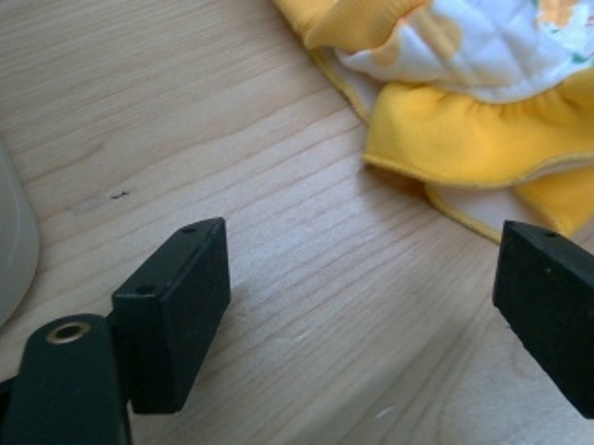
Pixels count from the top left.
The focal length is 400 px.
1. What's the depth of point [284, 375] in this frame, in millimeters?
102 millimeters
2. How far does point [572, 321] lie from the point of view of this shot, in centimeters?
6.7 centimeters
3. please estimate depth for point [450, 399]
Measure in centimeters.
10.0 centimeters
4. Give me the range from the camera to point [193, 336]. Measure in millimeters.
75 millimeters
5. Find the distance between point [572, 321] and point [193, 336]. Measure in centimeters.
6.8 centimeters
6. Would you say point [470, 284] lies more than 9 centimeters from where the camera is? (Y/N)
Y
